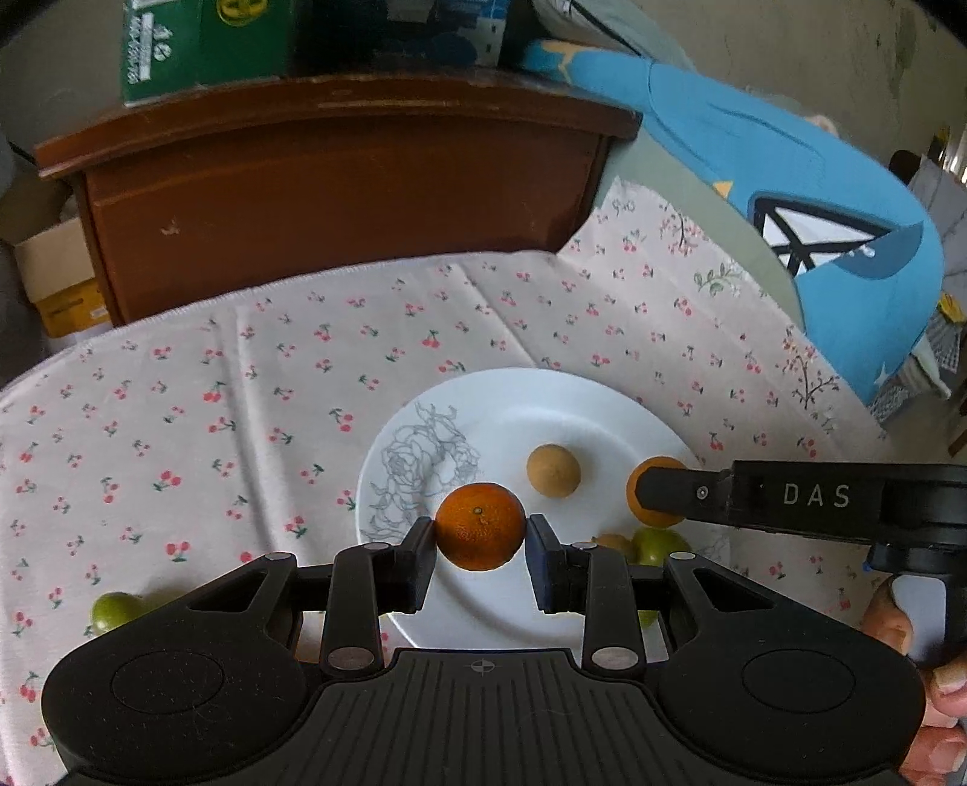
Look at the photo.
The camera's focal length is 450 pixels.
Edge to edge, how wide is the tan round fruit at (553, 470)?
2.8 centimetres.
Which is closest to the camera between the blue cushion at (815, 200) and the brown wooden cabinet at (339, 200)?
The blue cushion.
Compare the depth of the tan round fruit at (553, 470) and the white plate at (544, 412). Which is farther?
The white plate.
